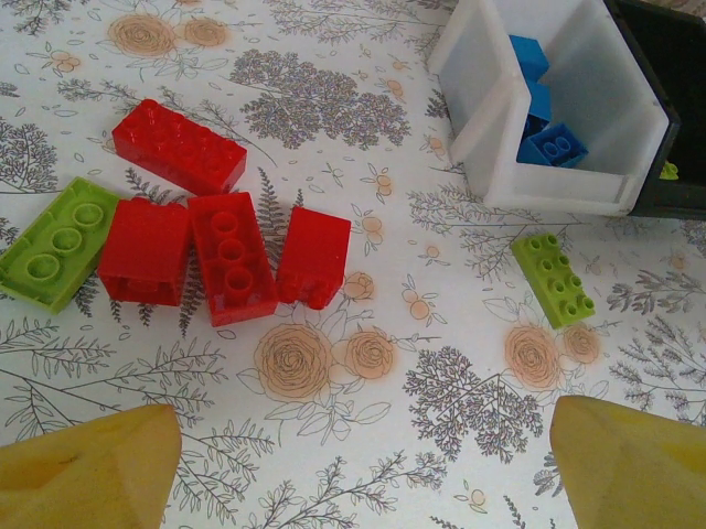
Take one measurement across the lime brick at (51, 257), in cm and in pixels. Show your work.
Physical span ≈ 6.4 cm
Edges: (21, 298), (104, 189)
Span in pixels = √((104 − 21)² + (298 − 189)²) = 137 px
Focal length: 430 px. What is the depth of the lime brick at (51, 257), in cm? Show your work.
Distance = focal length × physical span / span in pixels = 430 × 6.4 / 137 = 20.1 cm
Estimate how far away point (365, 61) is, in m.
0.339
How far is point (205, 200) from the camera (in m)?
0.218
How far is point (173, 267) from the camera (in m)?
0.190
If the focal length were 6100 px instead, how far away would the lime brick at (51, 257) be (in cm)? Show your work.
Distance = focal length × physical span / span in pixels = 6100 × 6.4 / 137 = 285.0 cm
